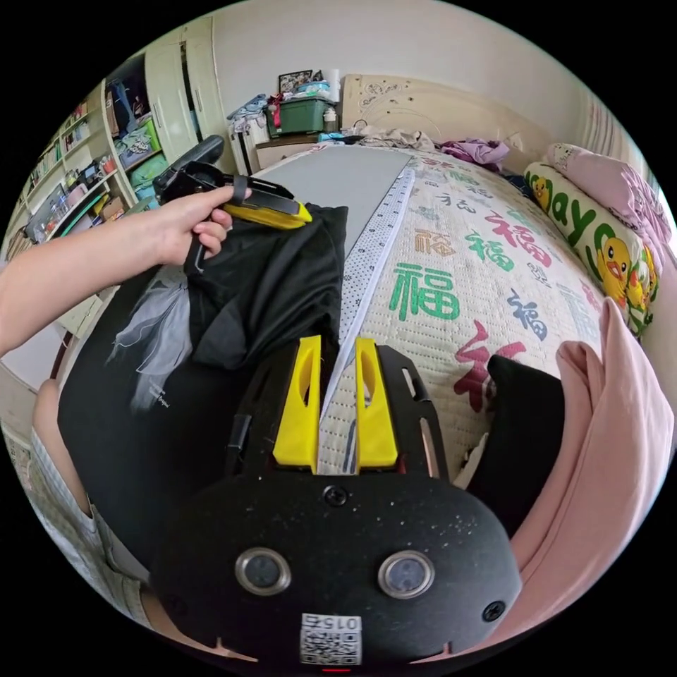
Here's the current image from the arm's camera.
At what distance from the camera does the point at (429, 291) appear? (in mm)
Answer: 238 mm.
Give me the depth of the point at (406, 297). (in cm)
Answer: 23.4 cm.
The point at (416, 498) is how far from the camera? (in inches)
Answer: 1.6 in.
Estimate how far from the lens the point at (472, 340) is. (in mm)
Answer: 200 mm.
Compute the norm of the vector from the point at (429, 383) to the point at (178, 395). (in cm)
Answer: 25.8 cm.
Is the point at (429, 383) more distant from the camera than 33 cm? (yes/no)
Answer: No.
